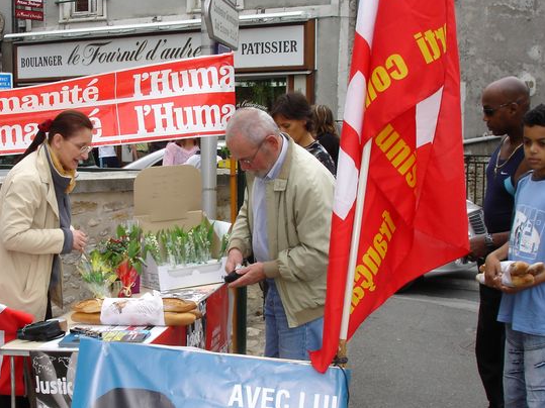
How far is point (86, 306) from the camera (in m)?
3.859
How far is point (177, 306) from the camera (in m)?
3.859
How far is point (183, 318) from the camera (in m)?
3.756
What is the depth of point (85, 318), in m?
3.836
